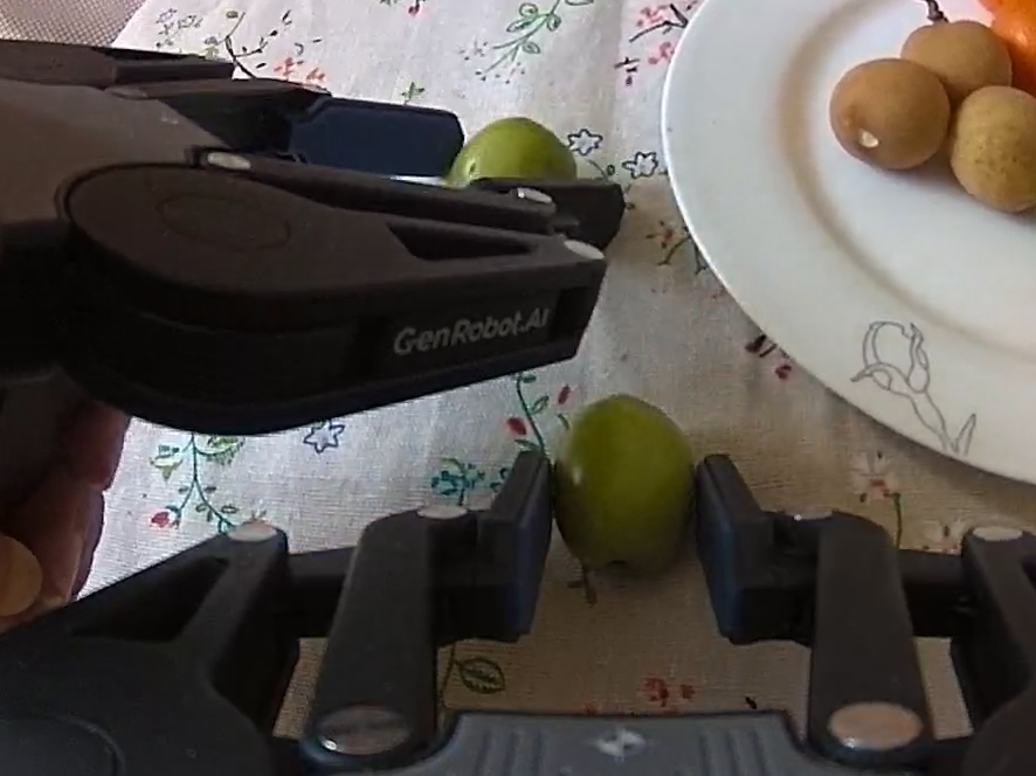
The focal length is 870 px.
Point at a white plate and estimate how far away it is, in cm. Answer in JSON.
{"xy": [747, 209], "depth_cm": 19.6}
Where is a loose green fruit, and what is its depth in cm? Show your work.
Location: (513, 151)
Endpoints: (461, 150), (571, 152)
Apparent span = √((571 - 461)² + (152 - 150)²) = 110 px
Actual span ≈ 2.6 cm
Distance = focal length × actual span / apparent span = 870 × 2.6 / 110 = 20.6 cm
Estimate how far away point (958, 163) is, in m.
0.190
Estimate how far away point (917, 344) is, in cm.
17.2
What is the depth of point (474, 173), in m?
0.201
